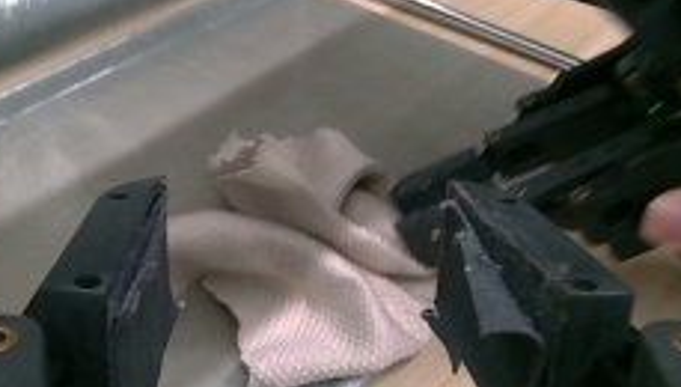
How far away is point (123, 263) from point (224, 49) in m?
0.36

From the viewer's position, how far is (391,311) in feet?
0.86

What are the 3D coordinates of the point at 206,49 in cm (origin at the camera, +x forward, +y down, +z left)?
(42.0, -9.6, 8.9)

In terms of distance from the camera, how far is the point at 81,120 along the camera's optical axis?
1.142 feet

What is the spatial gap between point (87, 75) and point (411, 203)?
22.6 cm

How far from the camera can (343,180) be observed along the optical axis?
0.29m

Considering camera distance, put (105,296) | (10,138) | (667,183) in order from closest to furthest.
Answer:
(105,296)
(667,183)
(10,138)

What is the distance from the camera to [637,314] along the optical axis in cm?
28.6

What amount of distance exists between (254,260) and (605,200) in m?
0.13

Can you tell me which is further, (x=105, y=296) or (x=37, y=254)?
(x=37, y=254)

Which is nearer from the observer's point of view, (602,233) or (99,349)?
(99,349)

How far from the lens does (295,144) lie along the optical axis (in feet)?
1.03

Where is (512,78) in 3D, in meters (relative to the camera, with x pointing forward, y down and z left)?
(0.425, -0.072, -0.107)

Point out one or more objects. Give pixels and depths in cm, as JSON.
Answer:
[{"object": "crumpled beige cloth", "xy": [292, 275], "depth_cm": 26.7}]

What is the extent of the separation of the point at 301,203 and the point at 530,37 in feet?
0.88

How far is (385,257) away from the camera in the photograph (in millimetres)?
280

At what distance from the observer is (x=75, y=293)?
0.230 ft

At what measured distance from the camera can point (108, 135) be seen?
1.114ft
